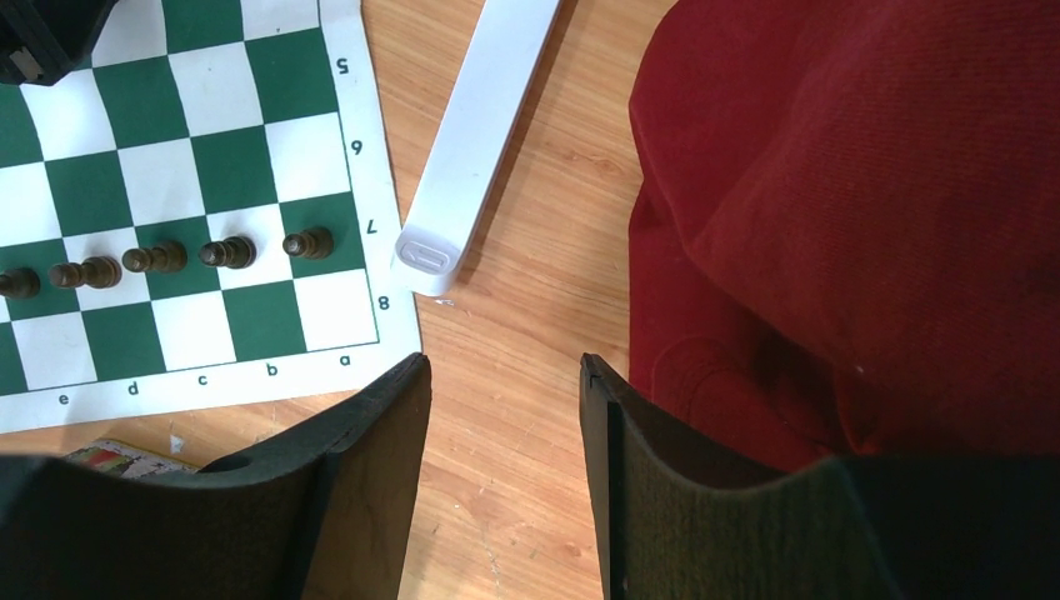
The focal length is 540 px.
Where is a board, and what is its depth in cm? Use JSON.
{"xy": [208, 138], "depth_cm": 25.3}
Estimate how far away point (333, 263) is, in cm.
25.9
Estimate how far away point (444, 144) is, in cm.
23.2
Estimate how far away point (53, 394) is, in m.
0.272
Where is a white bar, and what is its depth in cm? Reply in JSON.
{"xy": [513, 28], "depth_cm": 22.5}
